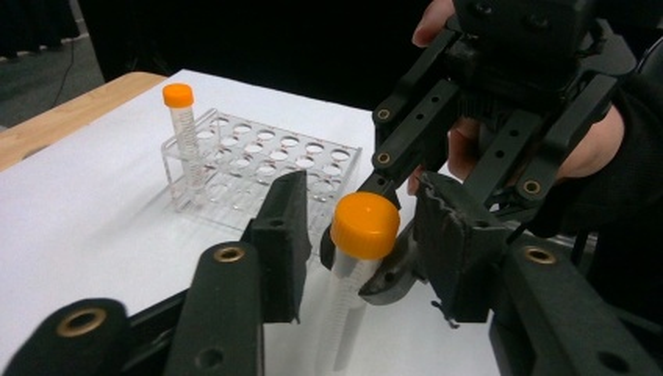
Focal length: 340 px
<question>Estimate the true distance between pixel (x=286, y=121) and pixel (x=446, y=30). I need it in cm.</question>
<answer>33.3 centimetres.</answer>
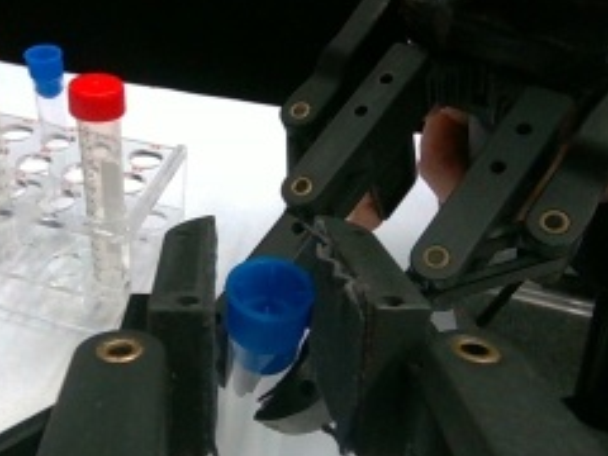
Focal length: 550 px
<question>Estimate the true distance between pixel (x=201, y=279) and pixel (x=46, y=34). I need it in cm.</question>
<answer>118.3 centimetres.</answer>
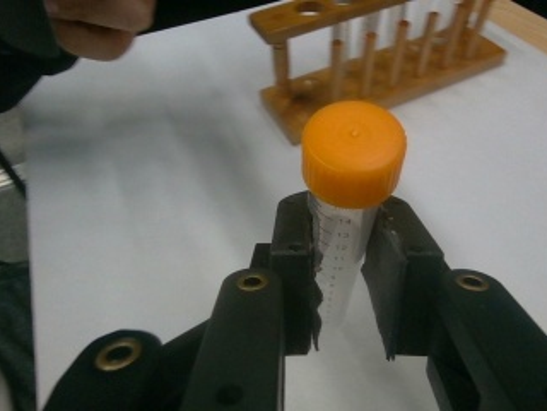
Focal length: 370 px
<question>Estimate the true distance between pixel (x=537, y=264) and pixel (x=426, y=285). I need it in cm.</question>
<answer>20.9 centimetres.</answer>
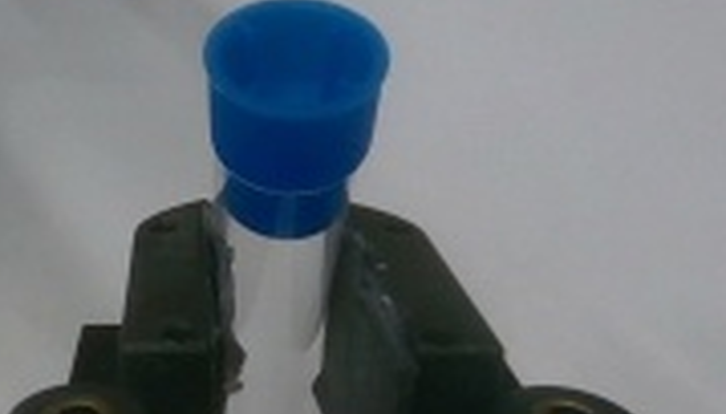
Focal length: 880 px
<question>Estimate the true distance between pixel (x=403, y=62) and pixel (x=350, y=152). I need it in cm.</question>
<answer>23.3 centimetres.</answer>
